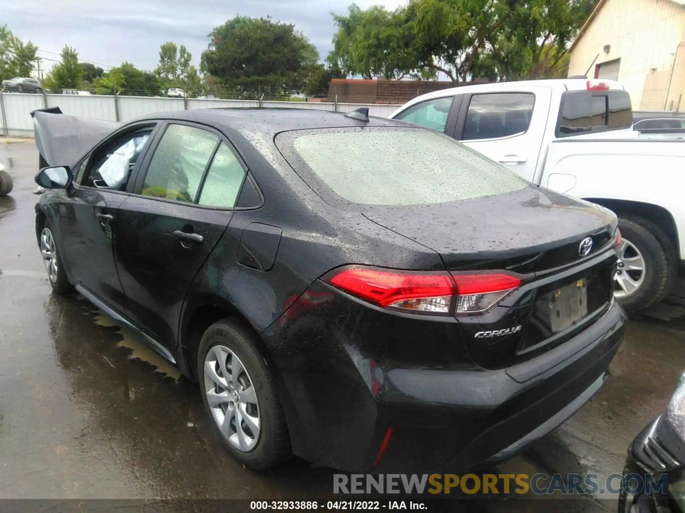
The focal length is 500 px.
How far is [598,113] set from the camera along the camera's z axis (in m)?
5.18

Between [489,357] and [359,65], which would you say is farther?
[359,65]

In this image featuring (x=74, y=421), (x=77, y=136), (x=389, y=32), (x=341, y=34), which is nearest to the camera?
(x=74, y=421)

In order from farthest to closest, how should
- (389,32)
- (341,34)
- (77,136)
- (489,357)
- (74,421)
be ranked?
(341,34) → (389,32) → (77,136) → (74,421) → (489,357)

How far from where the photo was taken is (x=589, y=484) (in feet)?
7.93

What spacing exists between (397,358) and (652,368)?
8.63 ft

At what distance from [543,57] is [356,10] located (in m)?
17.3

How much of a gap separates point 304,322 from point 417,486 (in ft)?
3.35

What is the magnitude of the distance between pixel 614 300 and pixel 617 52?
87.6 feet

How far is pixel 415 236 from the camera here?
6.07 ft

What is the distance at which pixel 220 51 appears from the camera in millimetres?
61156

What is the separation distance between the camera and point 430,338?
1749 millimetres

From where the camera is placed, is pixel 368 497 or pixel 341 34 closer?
pixel 368 497

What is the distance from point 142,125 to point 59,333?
5.73ft

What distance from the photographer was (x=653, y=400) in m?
3.10

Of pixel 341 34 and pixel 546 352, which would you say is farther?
pixel 341 34

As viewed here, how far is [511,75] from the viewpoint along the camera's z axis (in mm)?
27000

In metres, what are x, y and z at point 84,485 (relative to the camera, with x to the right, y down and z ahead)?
(-1.21, 1.07, 2.35)

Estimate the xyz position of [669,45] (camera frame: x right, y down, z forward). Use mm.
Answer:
(13309, -8604, 20500)

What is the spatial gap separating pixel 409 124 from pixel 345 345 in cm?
179

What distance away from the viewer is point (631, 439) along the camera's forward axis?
2.75 meters

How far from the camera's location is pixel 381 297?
176cm

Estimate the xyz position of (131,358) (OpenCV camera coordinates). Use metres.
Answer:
(-1.46, 0.71, 3.49)
